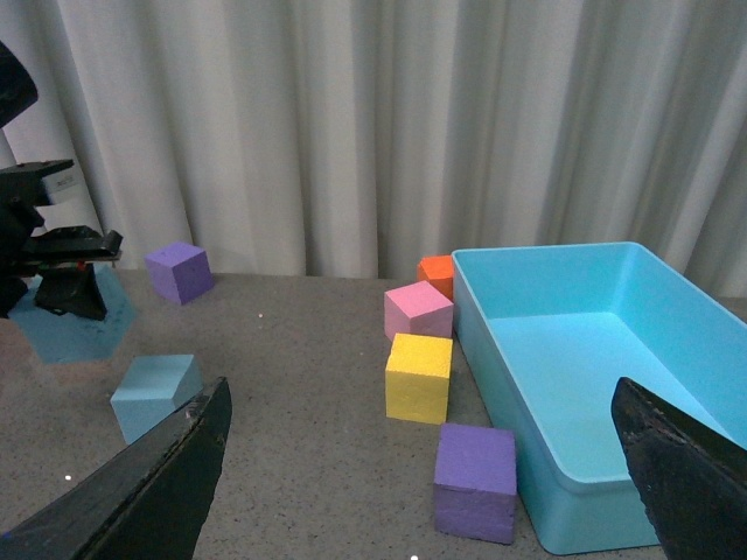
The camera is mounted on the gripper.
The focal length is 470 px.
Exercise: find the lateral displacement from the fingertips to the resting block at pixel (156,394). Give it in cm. 19.8 centimeters left
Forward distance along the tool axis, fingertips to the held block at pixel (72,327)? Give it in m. 0.221 meters
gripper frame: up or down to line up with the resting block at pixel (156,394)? down
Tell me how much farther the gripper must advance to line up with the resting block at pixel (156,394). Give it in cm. 22.5 centimeters
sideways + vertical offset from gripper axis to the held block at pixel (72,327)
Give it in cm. 24.6 centimeters left; 14.0 centimeters down
